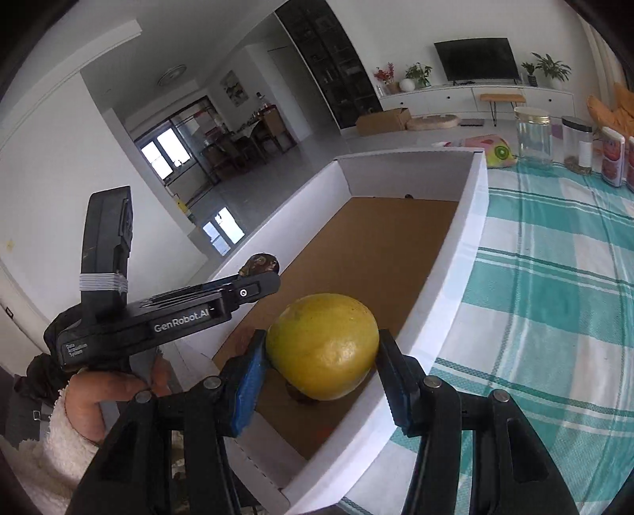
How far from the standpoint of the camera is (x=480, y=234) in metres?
0.294

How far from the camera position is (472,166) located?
0.257 metres

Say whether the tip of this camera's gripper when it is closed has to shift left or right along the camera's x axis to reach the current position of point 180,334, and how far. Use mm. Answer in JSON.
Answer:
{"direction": "left", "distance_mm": 75}

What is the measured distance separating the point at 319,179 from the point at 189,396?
0.450m

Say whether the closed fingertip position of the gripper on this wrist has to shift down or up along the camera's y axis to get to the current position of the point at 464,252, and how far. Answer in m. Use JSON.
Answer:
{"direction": "up", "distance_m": 0.056}

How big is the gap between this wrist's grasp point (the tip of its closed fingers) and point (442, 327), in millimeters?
135

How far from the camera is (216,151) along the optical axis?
4.292 metres

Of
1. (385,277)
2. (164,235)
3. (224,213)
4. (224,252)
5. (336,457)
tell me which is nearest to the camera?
(336,457)

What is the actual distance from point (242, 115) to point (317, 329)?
530.8cm

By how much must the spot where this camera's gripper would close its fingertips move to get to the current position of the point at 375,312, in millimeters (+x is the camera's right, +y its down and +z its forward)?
(66, 13, 167)

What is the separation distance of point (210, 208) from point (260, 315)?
11.922 ft

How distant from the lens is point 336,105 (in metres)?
2.812

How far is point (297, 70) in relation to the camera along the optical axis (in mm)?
3318

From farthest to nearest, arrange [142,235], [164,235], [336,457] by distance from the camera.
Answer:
[164,235] → [142,235] → [336,457]

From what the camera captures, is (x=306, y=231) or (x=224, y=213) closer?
(x=306, y=231)

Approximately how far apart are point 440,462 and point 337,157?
0.523 metres

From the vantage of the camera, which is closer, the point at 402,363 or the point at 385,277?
the point at 402,363

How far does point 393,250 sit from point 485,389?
0.239m

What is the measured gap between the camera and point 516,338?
7.44 inches

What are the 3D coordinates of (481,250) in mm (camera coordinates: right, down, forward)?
(223, -31, 285)

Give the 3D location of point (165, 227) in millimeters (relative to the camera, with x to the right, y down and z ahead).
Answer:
(-1259, -360, 1662)

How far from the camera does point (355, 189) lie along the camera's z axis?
504 millimetres

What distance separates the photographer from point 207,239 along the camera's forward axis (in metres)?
2.549

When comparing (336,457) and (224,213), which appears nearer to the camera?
(336,457)

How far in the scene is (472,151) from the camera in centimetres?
28.0

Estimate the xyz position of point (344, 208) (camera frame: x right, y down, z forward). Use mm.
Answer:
(49, -134, 503)

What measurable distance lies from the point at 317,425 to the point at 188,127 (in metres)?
5.623
